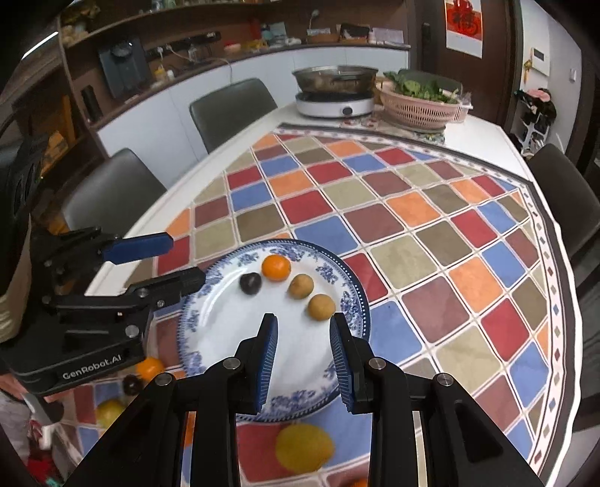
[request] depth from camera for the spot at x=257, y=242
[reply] The spot at x=257, y=242 has a depth from the camera of 30.3 cm.
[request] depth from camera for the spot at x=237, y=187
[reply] The spot at x=237, y=187 has a depth from the camera of 41.8 cm.
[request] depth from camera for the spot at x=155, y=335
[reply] The spot at x=155, y=335 has a depth from the camera of 25.0 cm.
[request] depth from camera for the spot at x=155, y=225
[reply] The spot at x=155, y=225 has a depth from the camera of 39.3 cm.
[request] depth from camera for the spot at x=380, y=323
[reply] The spot at x=380, y=323 has a depth from the camera of 23.0 cm.
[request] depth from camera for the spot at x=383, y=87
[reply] The spot at x=383, y=87 has a depth from the camera of 49.4 cm.
